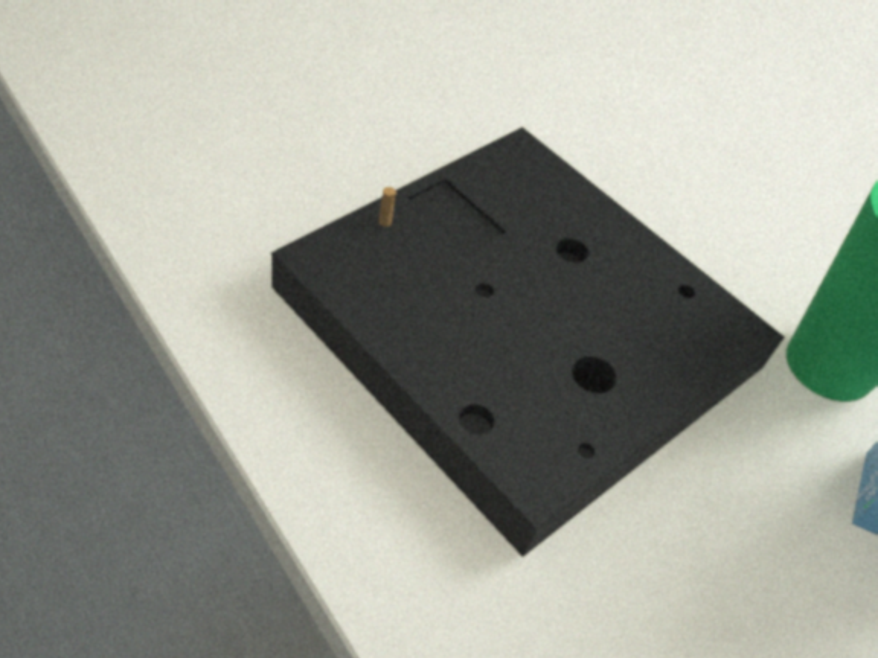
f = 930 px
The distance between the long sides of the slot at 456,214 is 0.03 meters.
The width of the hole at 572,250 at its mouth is 0.02 meters.
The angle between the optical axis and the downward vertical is 40°.
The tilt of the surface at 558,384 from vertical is 90°.
